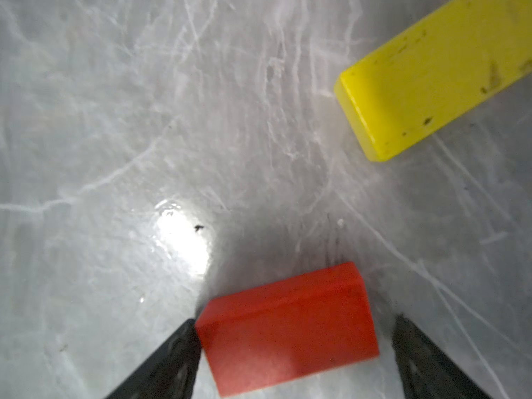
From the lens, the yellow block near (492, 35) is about seven centimetres away.
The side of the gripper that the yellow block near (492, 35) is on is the right.
